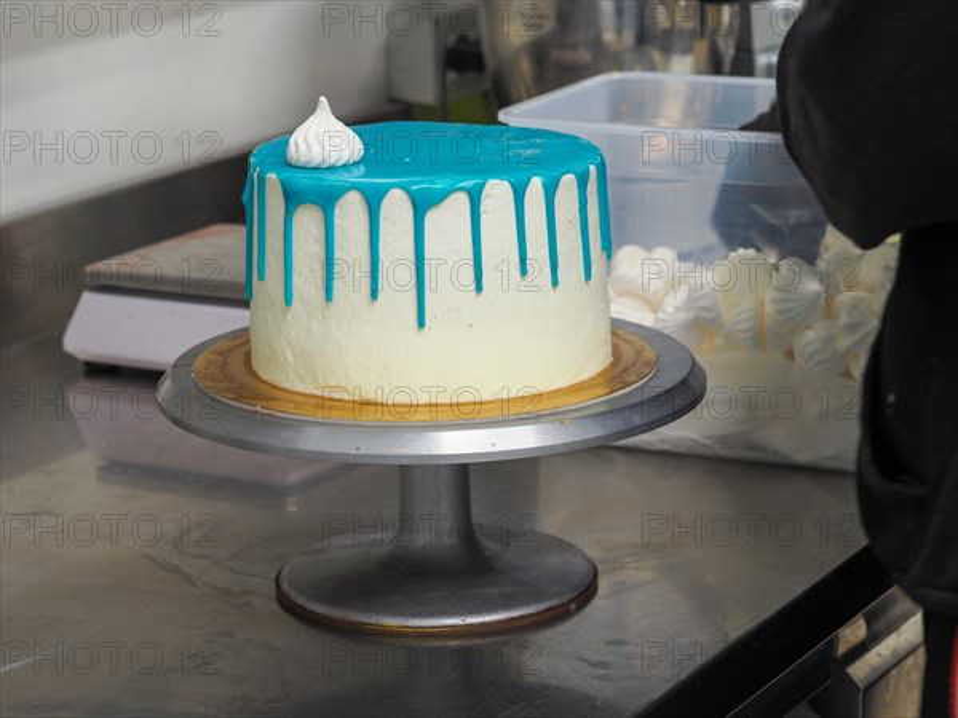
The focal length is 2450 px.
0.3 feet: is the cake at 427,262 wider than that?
yes
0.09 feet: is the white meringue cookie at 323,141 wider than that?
yes
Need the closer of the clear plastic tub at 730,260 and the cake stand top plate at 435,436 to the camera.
the cake stand top plate
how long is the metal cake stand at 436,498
about 1.0 feet
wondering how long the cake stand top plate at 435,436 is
about 0.9 feet
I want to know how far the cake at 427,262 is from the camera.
about 4.4 feet
